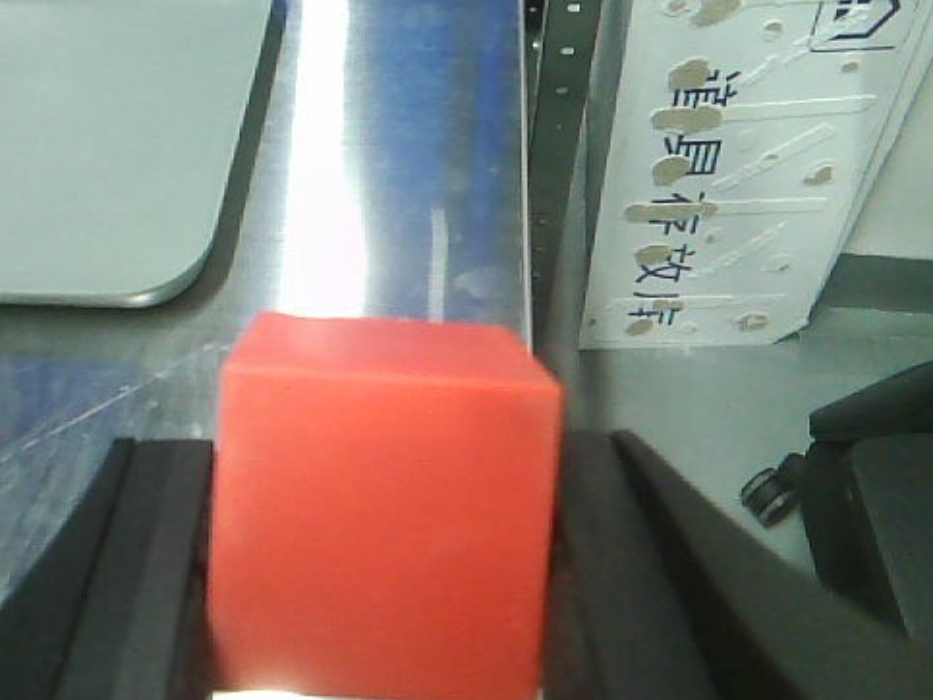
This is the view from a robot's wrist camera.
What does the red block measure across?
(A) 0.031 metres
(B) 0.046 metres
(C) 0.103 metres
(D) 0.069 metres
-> A
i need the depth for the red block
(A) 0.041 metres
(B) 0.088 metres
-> B
